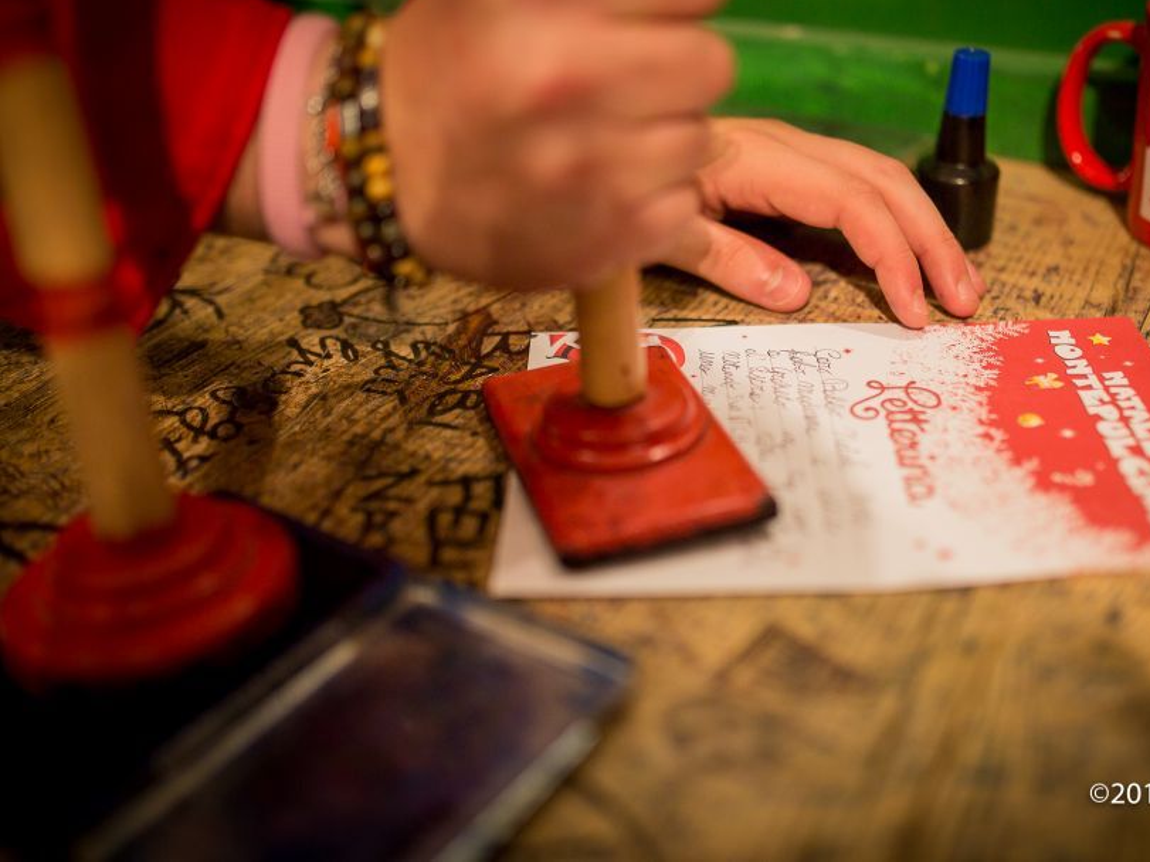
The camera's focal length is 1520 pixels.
[request] Measure longest side of the beaded bracelet near (367, 152). I need it in millimeters.
[reply] 75 mm
[request] Report the depth value at the beaded bracelet near (367, 152). I need it in millimeters.
[reply] 421 mm
